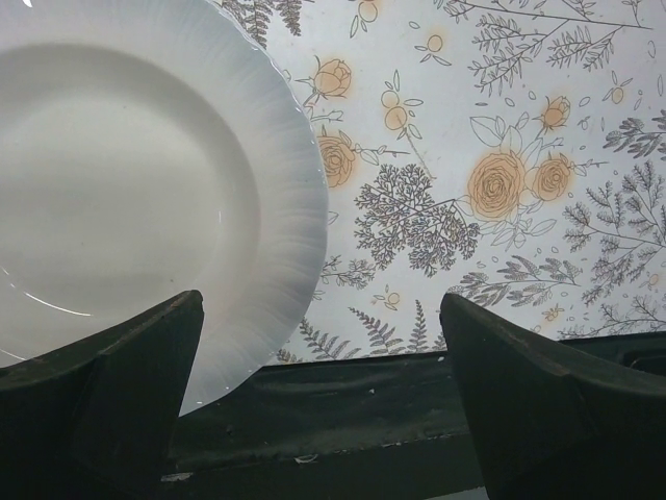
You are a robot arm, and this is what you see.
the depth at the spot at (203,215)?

7.4 in

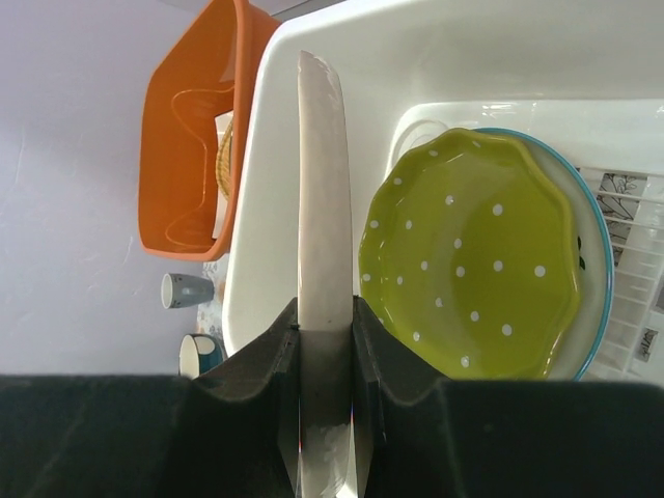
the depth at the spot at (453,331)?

11.4 in

